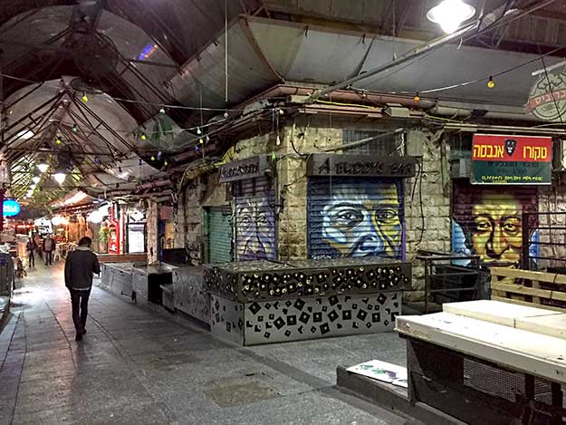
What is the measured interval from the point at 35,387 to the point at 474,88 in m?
10.4

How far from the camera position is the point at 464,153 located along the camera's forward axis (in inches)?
446

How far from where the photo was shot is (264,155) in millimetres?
10188

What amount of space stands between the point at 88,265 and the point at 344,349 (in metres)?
5.06

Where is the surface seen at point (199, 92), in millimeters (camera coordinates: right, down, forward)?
(-2102, -3016, 11977)

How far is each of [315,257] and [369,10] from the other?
514 centimetres

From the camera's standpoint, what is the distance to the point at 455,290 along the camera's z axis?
28.5ft

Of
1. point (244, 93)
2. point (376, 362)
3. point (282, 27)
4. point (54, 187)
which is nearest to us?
point (376, 362)

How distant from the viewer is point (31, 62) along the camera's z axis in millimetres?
13094

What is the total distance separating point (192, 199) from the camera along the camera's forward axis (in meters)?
15.4

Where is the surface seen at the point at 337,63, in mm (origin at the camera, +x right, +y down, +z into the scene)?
(1129, -3085, 9859)

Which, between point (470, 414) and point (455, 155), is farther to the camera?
point (455, 155)

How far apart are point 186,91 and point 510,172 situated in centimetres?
828

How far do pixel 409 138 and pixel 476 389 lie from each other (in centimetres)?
754

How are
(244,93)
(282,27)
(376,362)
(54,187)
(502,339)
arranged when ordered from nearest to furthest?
(502,339)
(376,362)
(282,27)
(244,93)
(54,187)

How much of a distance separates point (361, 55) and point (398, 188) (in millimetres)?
2989

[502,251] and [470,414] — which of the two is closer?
[470,414]

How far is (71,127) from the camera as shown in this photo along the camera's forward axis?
64.8 ft

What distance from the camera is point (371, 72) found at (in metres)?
6.68

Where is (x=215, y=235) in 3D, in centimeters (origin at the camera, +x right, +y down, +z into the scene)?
(-203, 68, 1417)

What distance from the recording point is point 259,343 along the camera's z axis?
24.3ft

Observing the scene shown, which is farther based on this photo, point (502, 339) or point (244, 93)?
point (244, 93)

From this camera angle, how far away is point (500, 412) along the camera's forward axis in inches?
138
